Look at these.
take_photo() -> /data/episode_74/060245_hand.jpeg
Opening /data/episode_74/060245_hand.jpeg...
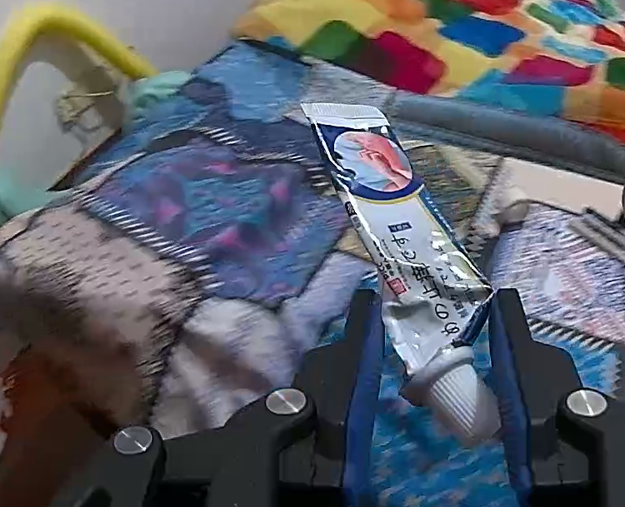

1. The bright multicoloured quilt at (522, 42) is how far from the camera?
82.0cm
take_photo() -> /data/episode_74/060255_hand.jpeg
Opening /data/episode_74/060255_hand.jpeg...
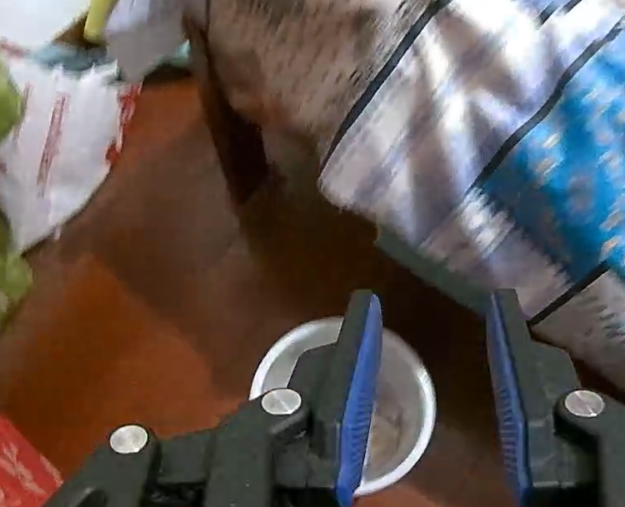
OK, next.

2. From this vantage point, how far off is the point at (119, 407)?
69.4cm
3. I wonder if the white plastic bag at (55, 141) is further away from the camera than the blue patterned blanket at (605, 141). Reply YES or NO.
YES
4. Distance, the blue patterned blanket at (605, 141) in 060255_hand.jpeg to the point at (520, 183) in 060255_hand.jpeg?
7.1cm
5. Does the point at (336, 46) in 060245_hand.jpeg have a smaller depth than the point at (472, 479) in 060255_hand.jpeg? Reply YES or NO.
NO
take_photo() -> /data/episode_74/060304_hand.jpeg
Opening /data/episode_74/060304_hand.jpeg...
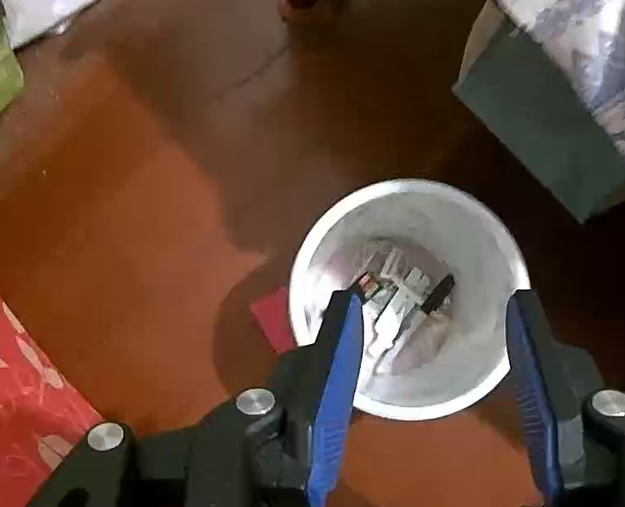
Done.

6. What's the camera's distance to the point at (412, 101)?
59.6cm
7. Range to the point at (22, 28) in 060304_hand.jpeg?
56.4cm
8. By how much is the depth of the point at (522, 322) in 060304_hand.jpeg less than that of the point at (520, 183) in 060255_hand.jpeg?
25.3cm
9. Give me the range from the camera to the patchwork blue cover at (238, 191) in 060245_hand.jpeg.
53.5cm
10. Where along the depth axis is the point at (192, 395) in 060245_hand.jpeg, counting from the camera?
42.1cm
